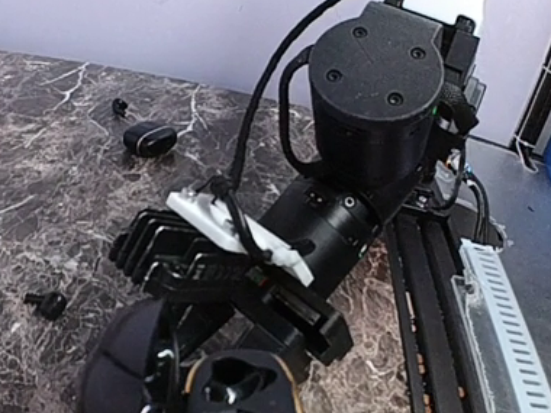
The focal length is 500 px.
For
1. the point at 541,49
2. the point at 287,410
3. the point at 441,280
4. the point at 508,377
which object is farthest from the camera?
the point at 541,49

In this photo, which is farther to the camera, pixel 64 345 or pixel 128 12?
pixel 128 12

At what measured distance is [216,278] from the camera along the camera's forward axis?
0.615 feet

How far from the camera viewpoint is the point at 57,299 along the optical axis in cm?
28.9

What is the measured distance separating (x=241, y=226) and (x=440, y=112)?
0.149 metres

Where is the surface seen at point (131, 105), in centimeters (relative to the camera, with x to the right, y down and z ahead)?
(-17.4, -12.5, 58.2)

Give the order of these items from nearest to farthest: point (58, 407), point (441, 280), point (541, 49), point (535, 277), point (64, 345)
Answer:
point (58, 407) → point (64, 345) → point (441, 280) → point (535, 277) → point (541, 49)

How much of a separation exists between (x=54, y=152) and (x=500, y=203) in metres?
0.516

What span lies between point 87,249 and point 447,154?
258 mm

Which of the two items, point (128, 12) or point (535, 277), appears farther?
point (128, 12)

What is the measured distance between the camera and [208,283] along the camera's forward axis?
185 mm

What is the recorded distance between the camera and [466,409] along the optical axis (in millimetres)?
308

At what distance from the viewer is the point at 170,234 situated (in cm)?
17.3

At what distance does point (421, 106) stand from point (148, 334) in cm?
14.5

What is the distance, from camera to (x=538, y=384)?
331 millimetres

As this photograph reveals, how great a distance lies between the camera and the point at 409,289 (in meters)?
0.405

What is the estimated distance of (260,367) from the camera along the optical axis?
0.101m

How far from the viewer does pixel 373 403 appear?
0.292 metres

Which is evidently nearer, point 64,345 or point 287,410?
point 287,410

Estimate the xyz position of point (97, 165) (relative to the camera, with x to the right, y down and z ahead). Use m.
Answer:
(-0.167, -0.040, 0.449)

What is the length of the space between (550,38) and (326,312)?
69.7cm

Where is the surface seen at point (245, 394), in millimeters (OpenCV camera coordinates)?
(-6, 37, 94)

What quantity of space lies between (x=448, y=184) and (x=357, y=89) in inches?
16.19
